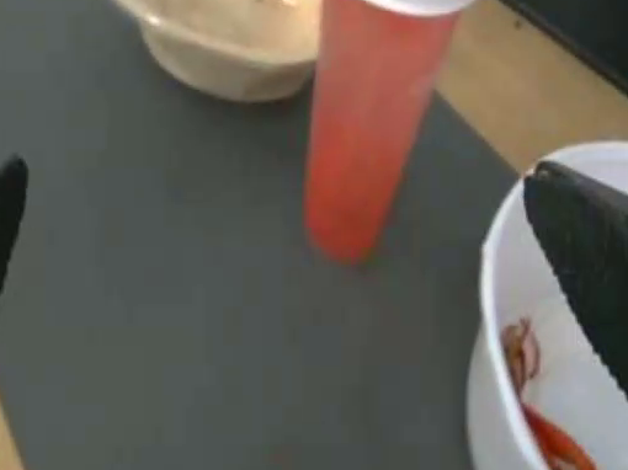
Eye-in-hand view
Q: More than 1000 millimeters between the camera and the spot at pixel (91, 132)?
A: No
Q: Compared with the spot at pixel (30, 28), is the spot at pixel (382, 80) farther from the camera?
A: No
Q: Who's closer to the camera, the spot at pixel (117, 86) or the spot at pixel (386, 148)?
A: The spot at pixel (386, 148)
